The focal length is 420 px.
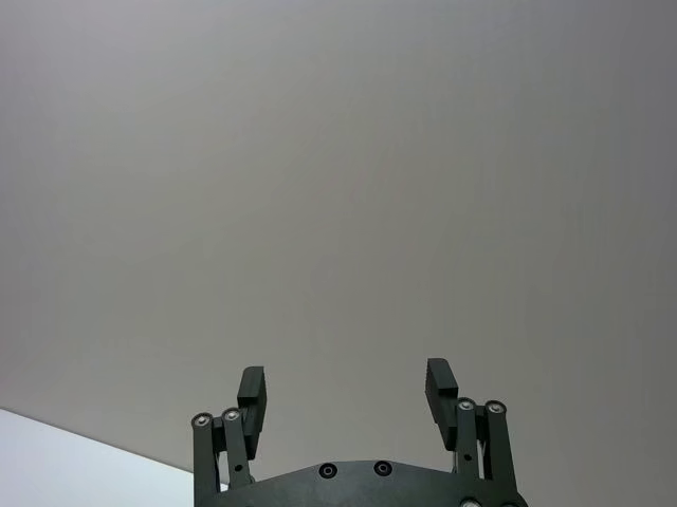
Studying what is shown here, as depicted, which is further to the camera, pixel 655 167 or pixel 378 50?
pixel 378 50

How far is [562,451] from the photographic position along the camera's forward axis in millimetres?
293

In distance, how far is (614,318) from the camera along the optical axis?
26.9 cm

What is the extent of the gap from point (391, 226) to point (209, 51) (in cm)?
24.6

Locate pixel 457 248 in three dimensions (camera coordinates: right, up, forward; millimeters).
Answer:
(90, 4, 312)

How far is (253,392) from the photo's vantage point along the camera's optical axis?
15.1cm

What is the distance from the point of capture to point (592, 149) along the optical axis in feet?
0.869

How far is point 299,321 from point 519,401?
193 millimetres

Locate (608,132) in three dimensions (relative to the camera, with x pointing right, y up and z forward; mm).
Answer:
(171, 77, 260)

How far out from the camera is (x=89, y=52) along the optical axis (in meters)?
0.465

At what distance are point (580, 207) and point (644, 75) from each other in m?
0.084

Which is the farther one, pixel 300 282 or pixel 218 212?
pixel 218 212

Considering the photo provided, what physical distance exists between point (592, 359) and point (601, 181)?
0.390 ft

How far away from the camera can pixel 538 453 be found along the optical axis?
0.301m

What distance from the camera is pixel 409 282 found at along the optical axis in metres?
0.333

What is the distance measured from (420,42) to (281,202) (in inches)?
6.81

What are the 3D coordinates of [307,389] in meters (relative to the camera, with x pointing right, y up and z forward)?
(-0.028, -0.127, 0.391)

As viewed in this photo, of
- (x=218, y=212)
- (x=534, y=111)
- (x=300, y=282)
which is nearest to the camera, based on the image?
(x=534, y=111)

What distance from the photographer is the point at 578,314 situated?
279 mm

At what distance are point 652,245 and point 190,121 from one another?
0.398 metres

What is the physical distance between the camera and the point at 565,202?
0.275m

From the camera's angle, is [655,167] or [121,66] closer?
[655,167]

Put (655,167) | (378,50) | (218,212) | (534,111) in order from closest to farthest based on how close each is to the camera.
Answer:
(655,167) < (534,111) < (378,50) < (218,212)
